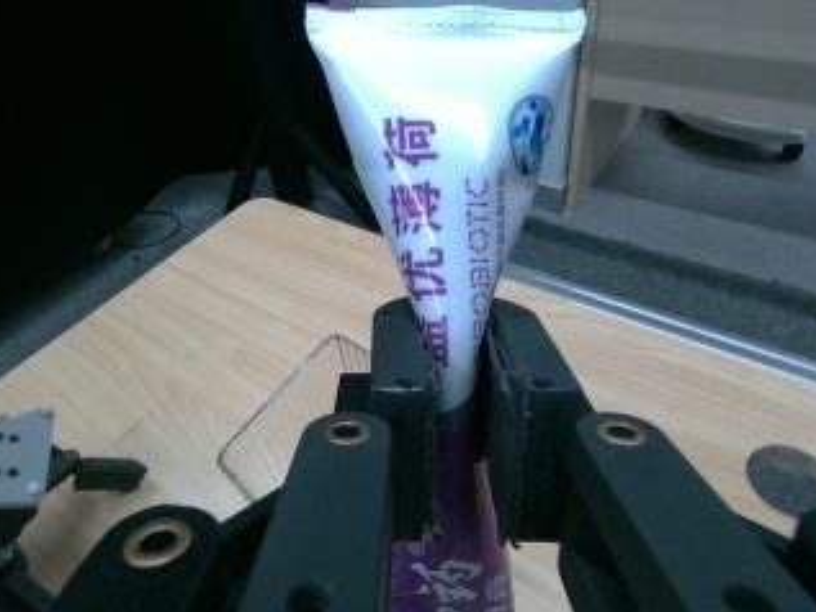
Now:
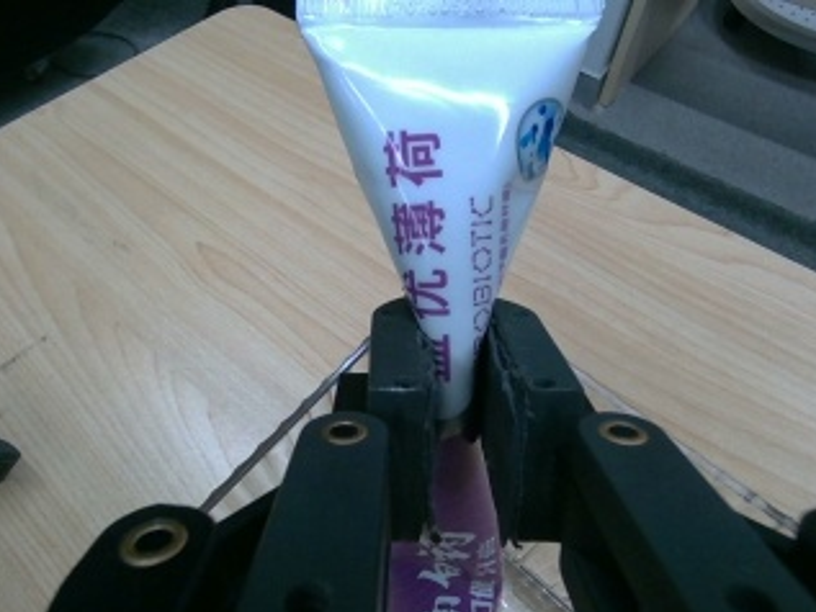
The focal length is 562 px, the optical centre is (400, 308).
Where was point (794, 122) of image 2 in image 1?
[740, 199]
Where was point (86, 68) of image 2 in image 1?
[139, 240]
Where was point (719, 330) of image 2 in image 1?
hidden
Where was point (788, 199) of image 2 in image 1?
[744, 265]
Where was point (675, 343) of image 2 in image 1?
hidden
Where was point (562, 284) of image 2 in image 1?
hidden
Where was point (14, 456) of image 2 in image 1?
[144, 470]
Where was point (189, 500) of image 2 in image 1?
[239, 487]
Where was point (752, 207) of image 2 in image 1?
[713, 276]
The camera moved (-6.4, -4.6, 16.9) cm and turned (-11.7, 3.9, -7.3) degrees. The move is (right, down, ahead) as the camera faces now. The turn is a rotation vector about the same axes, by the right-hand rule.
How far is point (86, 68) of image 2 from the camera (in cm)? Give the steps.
In image 1: (139, 240)
Lens distortion: small
With the camera's turn undone = (139, 240) rotated by (11.7, -3.9, 7.3) degrees = (94, 75)
Parallax in x = 94 - 86 = 8 px, too small to triangulate
Depth: about 139.1 cm
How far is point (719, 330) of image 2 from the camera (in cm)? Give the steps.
In image 1: hidden, so can't triangulate
Depth: about 26.0 cm
